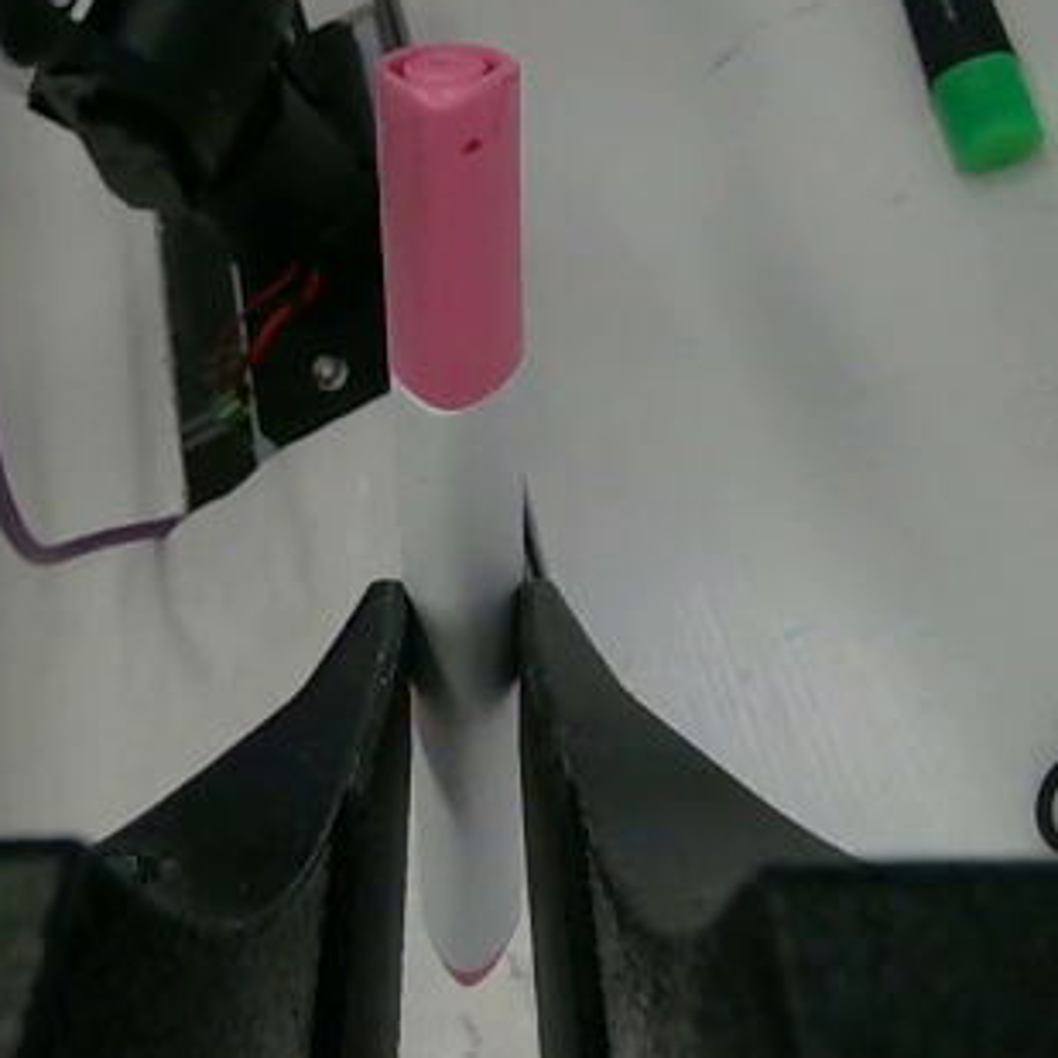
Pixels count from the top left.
Looking at this photo, what's the depth of the pink cap at (450, 101)? Tell me briefly. -> Looking through the camera, the pink cap at (450, 101) is about 10.9 cm away.
What's the pink cap at (450, 101)'s width? Tell me briefly. -> The width of the pink cap at (450, 101) is 1.1 cm.
Give me the range from the camera to the green-capped highlighter. Tell me briefly. -> The green-capped highlighter lies at roughly 41.5 cm from the camera.
wondering how long the pink cap at (450, 101) is
Tell me briefly. -> The true length of the pink cap at (450, 101), not its pixel size, is 3.2 cm.
